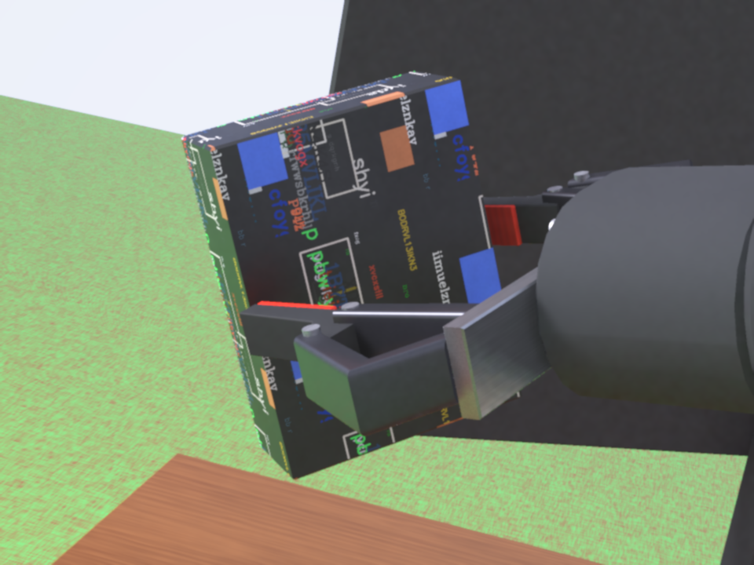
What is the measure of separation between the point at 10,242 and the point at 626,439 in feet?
10.237

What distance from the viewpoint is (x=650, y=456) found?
293.2 cm

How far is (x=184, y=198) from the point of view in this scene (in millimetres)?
4465

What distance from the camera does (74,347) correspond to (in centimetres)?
296.4

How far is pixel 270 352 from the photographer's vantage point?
1.267 ft

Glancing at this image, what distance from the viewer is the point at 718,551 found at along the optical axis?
251.9cm

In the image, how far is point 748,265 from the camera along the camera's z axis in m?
0.308

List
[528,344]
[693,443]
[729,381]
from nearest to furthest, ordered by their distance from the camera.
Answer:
[729,381]
[528,344]
[693,443]

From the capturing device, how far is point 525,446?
112.51 inches

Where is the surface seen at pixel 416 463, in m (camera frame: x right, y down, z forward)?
(0.073, 0.335, 2.672)

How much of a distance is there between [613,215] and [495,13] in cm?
30.3

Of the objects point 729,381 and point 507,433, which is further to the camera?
point 507,433

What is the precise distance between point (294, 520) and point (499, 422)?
24.6 cm

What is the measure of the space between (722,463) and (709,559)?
20.50 inches

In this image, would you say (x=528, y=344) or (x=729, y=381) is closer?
(x=729, y=381)

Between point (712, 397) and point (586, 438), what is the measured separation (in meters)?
0.378

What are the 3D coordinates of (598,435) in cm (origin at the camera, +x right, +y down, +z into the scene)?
(10.7, 7.4, 70.1)

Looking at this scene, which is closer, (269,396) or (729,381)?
(729,381)

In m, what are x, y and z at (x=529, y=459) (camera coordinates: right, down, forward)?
(0.296, 0.343, 2.795)

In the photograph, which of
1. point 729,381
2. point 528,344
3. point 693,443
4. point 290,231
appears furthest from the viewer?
point 693,443

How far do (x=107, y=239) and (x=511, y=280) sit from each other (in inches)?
128.62

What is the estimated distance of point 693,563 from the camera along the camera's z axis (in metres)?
2.452

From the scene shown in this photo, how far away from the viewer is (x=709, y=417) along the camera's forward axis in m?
0.715
